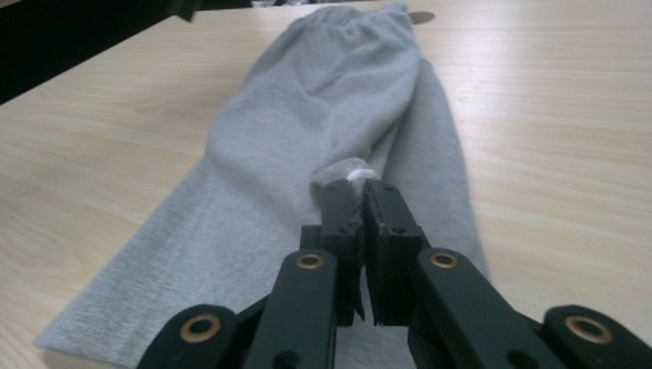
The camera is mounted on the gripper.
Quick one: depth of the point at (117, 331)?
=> 0.182 meters.
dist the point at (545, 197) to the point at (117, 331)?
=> 0.258 meters.
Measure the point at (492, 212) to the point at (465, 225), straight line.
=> 0.022 meters.
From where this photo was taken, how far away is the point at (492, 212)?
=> 0.200 meters.
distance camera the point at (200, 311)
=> 0.062 meters.
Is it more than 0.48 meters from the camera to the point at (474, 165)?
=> Nope.
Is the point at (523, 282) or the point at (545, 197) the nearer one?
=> The point at (523, 282).
